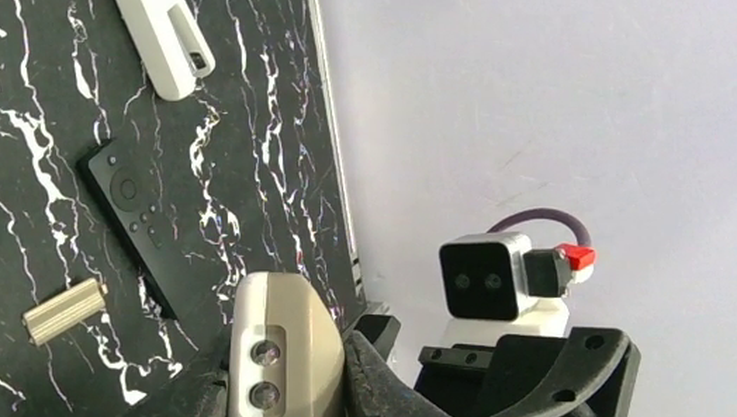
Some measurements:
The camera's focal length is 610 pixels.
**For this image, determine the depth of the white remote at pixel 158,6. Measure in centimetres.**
About 44.4 centimetres.

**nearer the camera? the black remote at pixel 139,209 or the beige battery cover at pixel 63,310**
The beige battery cover, by the look of it.

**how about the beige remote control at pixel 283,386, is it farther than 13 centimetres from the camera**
no

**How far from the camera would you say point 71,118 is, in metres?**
I'd estimate 0.398 metres.

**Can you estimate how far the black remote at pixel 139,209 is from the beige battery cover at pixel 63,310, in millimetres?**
That's roughly 94 millimetres.

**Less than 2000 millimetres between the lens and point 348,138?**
yes

